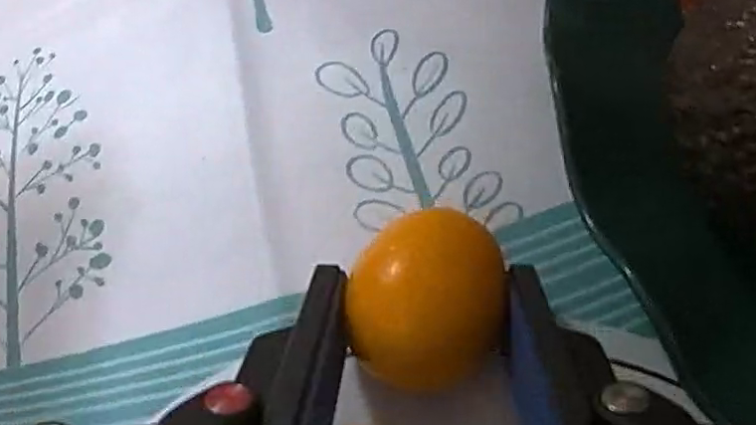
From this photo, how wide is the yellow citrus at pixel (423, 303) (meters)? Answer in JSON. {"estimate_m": 0.029}
